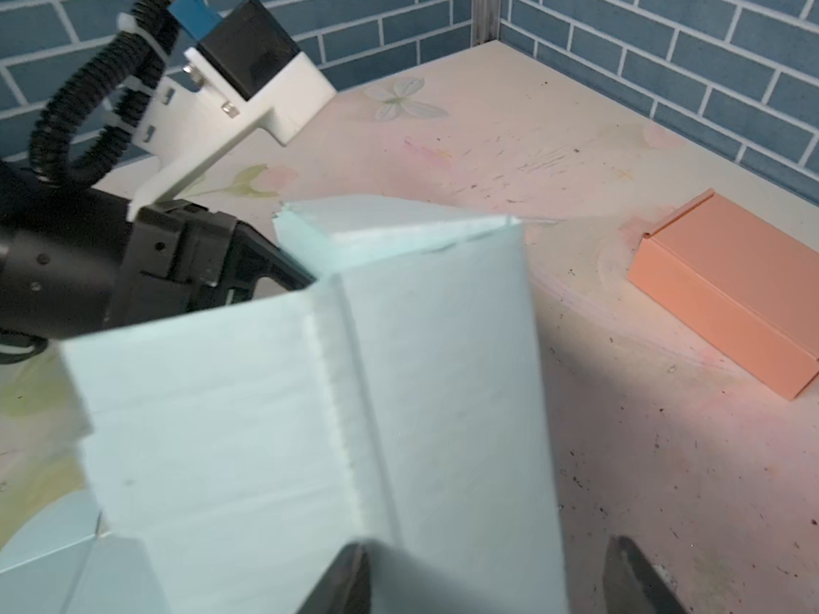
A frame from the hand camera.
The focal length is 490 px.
gripper to the box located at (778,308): go left or go right? Tell me briefly. Answer: Confirmed: right.
Guess how far the box is from the lens. Tell me briefly. Answer: Approximately 35.4 cm.
